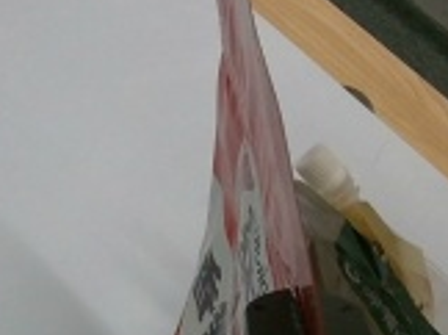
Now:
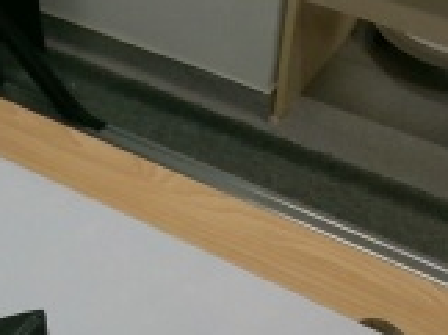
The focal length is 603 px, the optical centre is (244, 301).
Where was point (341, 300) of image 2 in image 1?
[330, 64]
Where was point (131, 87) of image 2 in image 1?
out of view
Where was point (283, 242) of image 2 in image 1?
[298, 2]
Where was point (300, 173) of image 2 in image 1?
[374, 10]
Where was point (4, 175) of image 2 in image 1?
out of view
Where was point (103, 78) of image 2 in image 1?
out of view
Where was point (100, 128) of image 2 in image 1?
out of view
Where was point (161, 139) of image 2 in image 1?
out of view
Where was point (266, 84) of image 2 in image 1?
out of view
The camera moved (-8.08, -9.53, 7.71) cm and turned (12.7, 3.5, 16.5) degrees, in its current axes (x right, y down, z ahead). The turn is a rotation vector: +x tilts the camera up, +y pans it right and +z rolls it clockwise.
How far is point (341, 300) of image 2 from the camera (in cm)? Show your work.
Same point in image 1: (330, 64)
Lens distortion: small
Without the rotation = (330, 64) rotated by (-12.7, -3.5, -16.5) degrees = (241, 199)
Disparity in y = 199 − 300 = -101 px
Pixels from centre = 199 − 301 = -102 px
Depth = (focal length × move down − pixels from centre × move ahead) / disparity = (603 × (-9.53) − (-102) × 7.71) / (-101) = (-5746.59 − (-786.42)) / (-101) = -4960.17 / (-101) = 49.1 cm
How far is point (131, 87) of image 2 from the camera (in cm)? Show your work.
Same point in image 1: out of view, so can't triangulate
Depth by eye ≈ 167.1 cm
